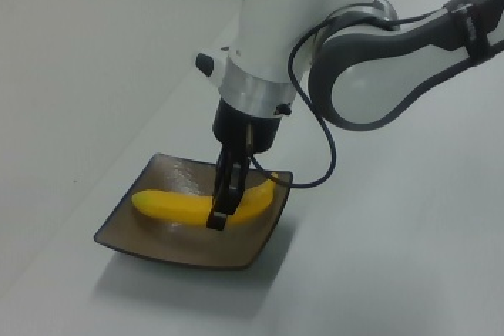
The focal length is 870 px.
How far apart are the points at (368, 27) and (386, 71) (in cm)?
6.0
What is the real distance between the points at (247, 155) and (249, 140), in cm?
2.2
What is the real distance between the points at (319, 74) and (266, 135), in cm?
15.5
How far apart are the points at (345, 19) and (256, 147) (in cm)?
18.7
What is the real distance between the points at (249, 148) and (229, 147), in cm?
2.3
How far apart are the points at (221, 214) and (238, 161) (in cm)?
8.9
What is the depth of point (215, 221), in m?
1.06
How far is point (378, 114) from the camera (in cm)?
84.6
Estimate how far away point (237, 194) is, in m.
0.99
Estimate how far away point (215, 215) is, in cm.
105.9
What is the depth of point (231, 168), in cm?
100.6
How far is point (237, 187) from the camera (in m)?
0.99
